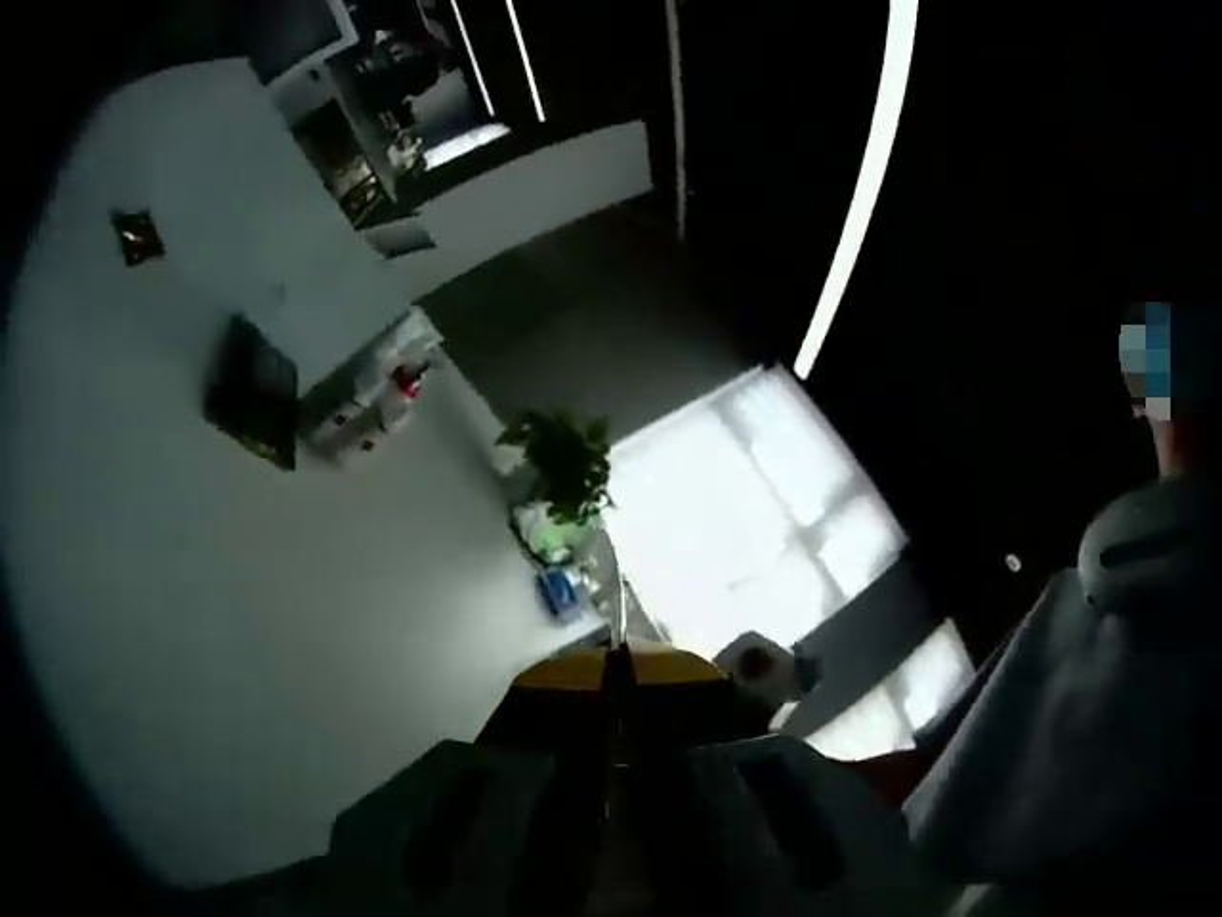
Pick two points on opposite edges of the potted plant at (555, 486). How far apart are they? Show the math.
True size ≈ 27.2 cm
Opposite edges: (518, 486), (606, 486)
Apparent size = 606 - 518 = 88 px
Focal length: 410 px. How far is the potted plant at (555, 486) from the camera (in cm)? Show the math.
Depth = focal length × true size / apparent size = 410 × 27.2 / 88 = 126.7 cm
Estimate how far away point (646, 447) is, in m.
2.863
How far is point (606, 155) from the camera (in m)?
2.398
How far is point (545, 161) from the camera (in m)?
2.242
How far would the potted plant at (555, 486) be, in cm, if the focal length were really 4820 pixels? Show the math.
Depth = focal length × true size / apparent size = 4820 × 27.2 / 88 = 1489.8 cm
